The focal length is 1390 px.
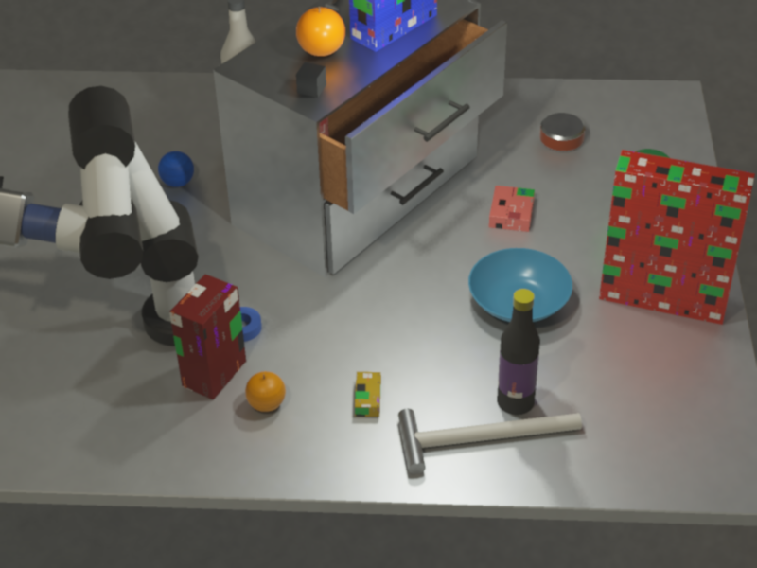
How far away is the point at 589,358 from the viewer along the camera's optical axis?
7.442 ft

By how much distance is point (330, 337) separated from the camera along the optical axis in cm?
231.2

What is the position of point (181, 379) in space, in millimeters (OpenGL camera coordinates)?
(-315, -152, -2224)

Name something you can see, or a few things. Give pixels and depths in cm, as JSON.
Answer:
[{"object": "block", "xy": [310, 79], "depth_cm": 221.4}]

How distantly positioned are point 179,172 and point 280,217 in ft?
0.869

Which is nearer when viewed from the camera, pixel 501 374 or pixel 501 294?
pixel 501 374

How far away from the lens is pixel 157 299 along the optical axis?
7.460 feet

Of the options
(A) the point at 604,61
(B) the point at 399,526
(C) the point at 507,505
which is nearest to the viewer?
(C) the point at 507,505

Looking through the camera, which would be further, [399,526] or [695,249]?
[399,526]

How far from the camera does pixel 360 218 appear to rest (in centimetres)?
240.1

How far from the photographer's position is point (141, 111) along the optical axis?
9.104ft

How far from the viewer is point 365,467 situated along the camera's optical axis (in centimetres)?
211.3

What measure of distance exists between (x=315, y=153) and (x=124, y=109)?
335 mm

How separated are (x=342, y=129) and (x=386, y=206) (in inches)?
6.17

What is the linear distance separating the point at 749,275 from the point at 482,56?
1.574 meters

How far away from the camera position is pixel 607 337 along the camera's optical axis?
230.2 centimetres

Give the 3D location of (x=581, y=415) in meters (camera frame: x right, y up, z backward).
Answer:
(0.318, -0.205, -2.181)

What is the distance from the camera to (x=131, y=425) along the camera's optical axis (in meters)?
2.180
